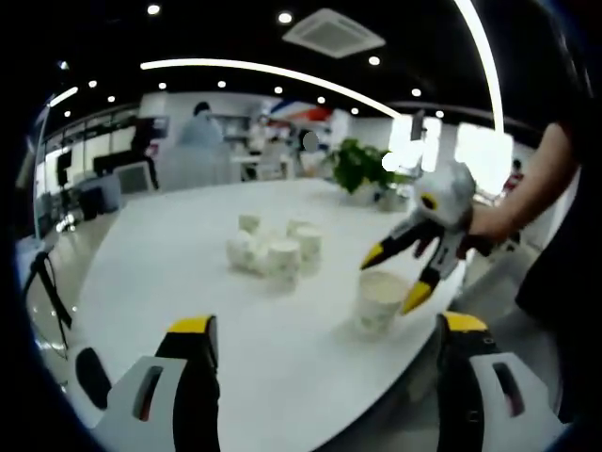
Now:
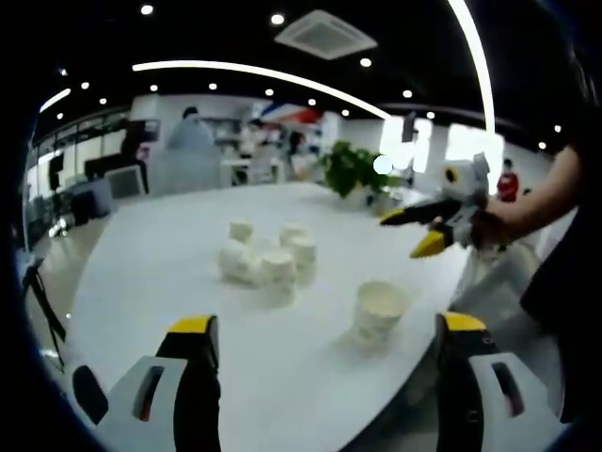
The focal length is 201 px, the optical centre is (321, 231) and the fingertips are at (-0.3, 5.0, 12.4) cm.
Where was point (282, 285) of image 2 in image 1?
[287, 274]
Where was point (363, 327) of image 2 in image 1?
[364, 315]
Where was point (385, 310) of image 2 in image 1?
[386, 297]
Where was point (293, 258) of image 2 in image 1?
[299, 248]
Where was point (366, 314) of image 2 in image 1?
[367, 301]
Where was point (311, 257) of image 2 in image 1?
[317, 247]
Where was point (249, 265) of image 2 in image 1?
[256, 255]
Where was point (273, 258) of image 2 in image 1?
[279, 247]
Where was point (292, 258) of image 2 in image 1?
[297, 247]
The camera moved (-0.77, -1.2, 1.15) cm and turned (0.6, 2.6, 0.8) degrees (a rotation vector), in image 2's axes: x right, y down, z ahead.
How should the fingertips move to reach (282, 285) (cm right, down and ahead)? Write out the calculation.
Same point in image 1: (287, 274)
Lens distortion: small
Without the rotation = (287, 274) rotated by (-0.6, -2.6, -0.8) degrees = (278, 277)
Disparity in y = 277 - 285 = -8 px, too small to triangulate
Depth: about 30.1 cm
Right of the camera: about -6.1 cm
Down from the camera: about 8.4 cm
From the fingertips = (right, down, depth) - fingertips = (-6.1, 8.4, 30.1) - (-0.3, 5.0, 12.4) = (-5.8, 3.4, 17.7) cm
Between the fingers? no
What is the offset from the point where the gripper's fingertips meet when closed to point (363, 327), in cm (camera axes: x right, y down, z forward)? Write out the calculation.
Same point in image 1: (364, 315)
Lens distortion: too large to triangulate
Depth: about 23.4 cm
Right of the camera: about 5.4 cm
Down from the camera: about 12.3 cm
From the fingertips = (right, down, depth) - fingertips = (5.4, 12.3, 23.4) - (-0.3, 5.0, 12.4) = (5.7, 7.3, 11.0) cm
Between the fingers? no
